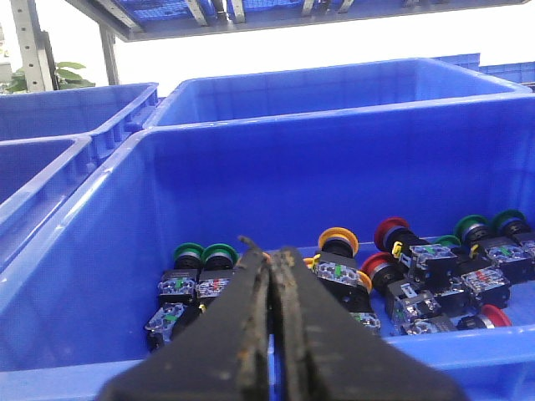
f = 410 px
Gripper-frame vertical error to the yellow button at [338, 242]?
11.5 centimeters down.

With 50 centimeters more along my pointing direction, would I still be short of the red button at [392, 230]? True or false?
False.

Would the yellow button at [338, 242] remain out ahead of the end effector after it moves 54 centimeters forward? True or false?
False.

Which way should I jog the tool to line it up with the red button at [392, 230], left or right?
right

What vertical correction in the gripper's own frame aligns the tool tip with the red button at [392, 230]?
11.2 centimeters down.

